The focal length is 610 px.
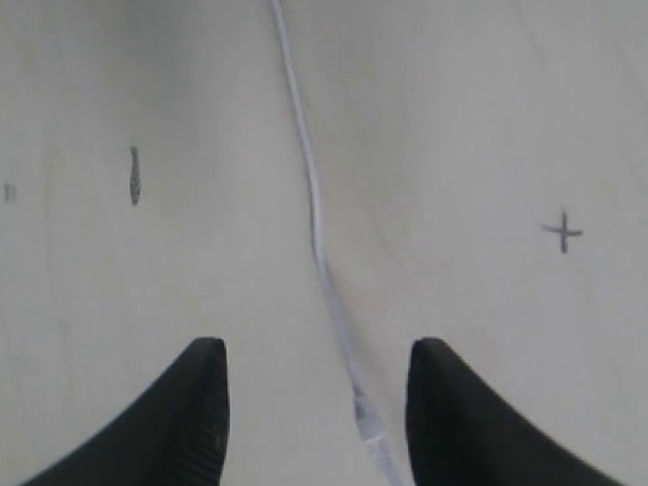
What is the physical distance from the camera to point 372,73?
0.488 ft

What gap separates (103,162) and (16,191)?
0.024 m

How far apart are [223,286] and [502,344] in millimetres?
73

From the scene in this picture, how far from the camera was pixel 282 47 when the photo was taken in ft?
0.487

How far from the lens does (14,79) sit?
15.2 cm

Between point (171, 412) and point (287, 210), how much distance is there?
7.5 centimetres

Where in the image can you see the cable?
[315,219]

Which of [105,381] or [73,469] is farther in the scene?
[105,381]

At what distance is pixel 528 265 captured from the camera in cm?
15.4

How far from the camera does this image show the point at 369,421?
0.162m

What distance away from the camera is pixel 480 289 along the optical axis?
0.511 ft

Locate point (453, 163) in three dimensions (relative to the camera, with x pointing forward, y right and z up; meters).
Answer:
(0.151, 0.032, 0.020)

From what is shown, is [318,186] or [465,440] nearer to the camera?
[465,440]

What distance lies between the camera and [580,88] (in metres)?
0.147

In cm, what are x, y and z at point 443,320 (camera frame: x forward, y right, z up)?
(15.7, 3.0, -2.0)

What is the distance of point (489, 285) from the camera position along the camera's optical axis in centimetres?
15.5

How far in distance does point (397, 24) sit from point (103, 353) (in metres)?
0.113

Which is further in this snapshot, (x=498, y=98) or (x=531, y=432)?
(x=498, y=98)
